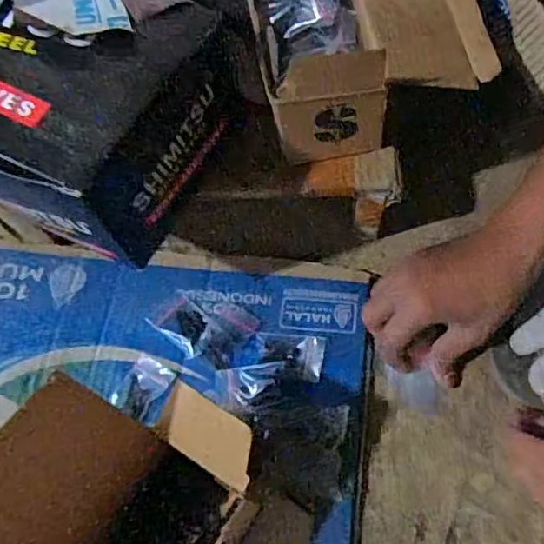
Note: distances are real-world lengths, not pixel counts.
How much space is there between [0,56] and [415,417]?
1.130 feet

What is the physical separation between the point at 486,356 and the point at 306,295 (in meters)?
0.145

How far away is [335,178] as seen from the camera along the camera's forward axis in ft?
1.318

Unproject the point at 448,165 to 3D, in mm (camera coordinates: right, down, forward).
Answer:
(151, -90, 464)

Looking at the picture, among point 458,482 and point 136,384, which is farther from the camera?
point 136,384

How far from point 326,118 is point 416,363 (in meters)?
0.192

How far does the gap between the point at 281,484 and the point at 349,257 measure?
0.178 meters

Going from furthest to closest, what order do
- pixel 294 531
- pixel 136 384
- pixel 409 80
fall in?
pixel 136 384 → pixel 294 531 → pixel 409 80

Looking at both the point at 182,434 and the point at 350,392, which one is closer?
the point at 182,434

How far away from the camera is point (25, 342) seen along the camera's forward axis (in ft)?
1.512

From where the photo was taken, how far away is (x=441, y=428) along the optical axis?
0.409 m

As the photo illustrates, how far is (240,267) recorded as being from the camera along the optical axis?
1.543ft

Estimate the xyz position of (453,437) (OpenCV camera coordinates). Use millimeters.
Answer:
(133, 120, 406)

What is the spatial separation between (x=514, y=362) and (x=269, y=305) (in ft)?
0.626

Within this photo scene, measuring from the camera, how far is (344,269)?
46.1 cm

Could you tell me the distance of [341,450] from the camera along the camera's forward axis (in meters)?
0.409

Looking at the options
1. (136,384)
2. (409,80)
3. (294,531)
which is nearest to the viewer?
(409,80)

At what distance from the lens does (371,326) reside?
42.2 centimetres

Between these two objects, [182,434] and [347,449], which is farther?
[347,449]

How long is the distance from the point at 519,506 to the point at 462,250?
18.0 cm

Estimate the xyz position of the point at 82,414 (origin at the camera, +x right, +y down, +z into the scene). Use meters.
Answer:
(-0.095, 0.074, 0.328)

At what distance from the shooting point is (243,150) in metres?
0.388

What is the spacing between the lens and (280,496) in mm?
397
